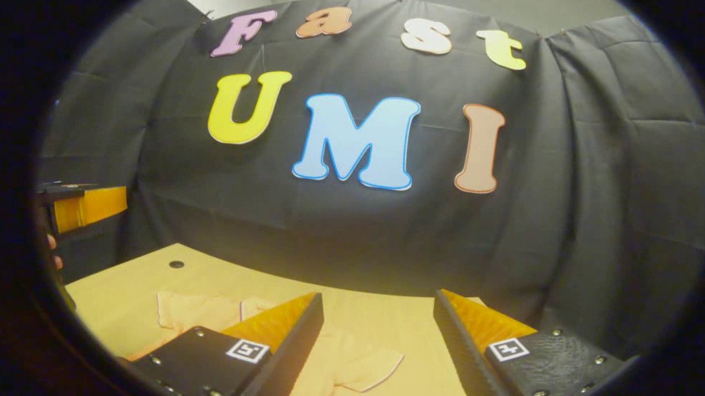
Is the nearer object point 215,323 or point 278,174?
point 215,323

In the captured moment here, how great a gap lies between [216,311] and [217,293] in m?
0.092

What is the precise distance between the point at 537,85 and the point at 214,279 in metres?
1.281

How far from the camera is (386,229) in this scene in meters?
0.613

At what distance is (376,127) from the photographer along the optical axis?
617 millimetres

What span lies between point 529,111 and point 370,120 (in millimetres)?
548

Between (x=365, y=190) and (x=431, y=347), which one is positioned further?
(x=365, y=190)

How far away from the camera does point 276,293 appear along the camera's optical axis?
21.49 inches

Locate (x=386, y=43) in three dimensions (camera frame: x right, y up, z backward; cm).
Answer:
(9.9, 62.7, -62.7)

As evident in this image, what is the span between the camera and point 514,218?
1.833 ft

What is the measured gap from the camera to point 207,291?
461 mm

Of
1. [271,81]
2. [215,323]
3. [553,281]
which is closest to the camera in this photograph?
[215,323]

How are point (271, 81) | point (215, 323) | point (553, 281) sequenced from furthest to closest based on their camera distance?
point (271, 81) → point (553, 281) → point (215, 323)

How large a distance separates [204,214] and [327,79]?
2.156ft

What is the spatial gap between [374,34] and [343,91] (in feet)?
1.067

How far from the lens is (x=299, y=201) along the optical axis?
635 mm

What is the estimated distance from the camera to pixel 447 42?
0.595m

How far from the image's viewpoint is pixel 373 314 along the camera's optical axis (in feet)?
1.639

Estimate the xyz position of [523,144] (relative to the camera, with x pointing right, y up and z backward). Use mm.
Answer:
(534, 196, -551)

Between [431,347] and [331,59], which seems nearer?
[431,347]

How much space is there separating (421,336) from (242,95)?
0.979 meters

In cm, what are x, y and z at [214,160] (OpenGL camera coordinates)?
(-47.8, 14.1, -66.7)

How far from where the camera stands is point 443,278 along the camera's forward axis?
603mm
